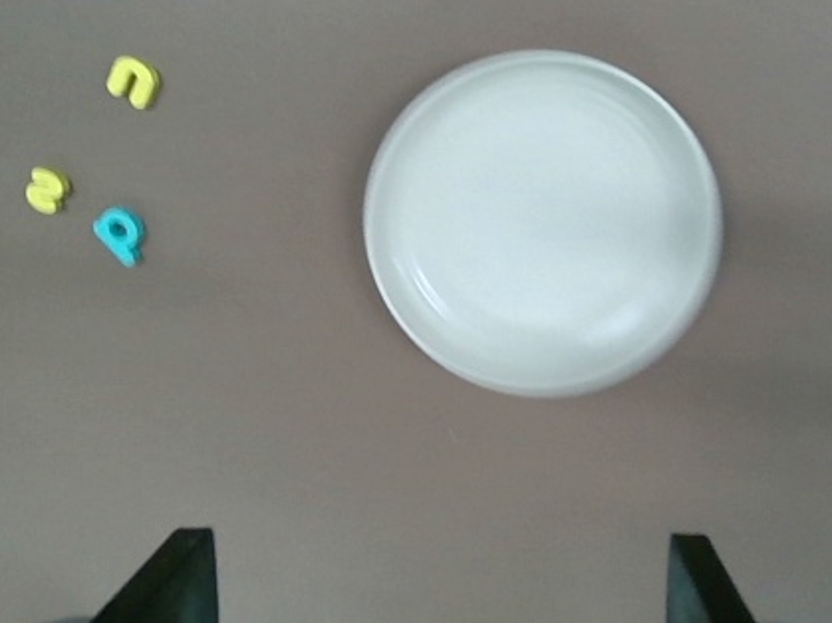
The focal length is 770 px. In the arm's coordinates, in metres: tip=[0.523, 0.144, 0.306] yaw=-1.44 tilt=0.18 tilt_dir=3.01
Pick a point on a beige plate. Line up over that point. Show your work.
Beige plate: at (545, 221)
Where the gripper would land: (499, 223)
Offset right in the image ≈ 0.026 m
Offset up in the image ≈ 0.002 m
Image right, in the arm's axes = (cos(yaw), sin(yaw)) = (cos(-1.44), sin(-1.44)) = (0.130, -0.991)
Image up, in the arm's axes = (-sin(yaw), cos(yaw)) = (0.991, 0.130)
Move = offset right × image right + offset up × image up = 0.026 × (0.130, -0.991) + 0.002 × (0.991, 0.130) = (0.005, -0.026) m
New position = tip + move = (0.523, 0.144) + (0.005, -0.026) = (0.528, 0.118) m
Distance to move = √(0.005² + (-0.026)²) = 0.026 m
Lined up before moving (within 0.02 m)? 0.026 ≥ 0.02, so no
